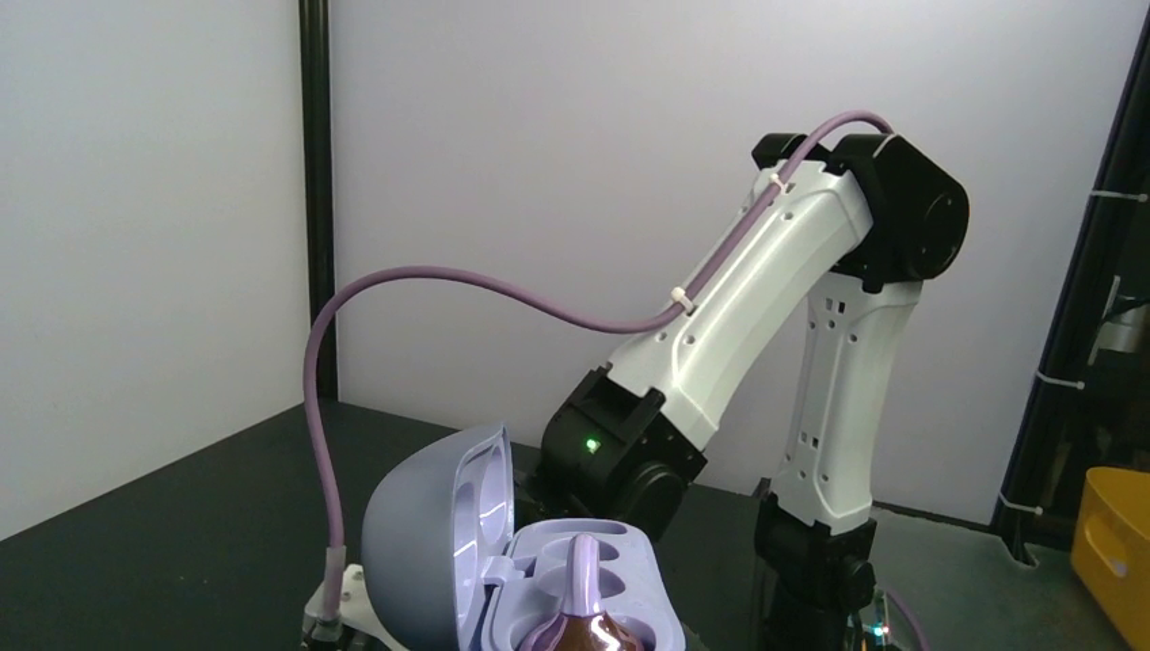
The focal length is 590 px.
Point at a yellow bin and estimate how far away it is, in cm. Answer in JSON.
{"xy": [1112, 535], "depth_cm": 57.3}
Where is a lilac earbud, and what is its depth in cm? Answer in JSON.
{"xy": [589, 624], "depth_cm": 7.4}
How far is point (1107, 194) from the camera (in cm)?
59.9
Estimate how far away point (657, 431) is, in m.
0.307
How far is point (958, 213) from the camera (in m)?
0.373
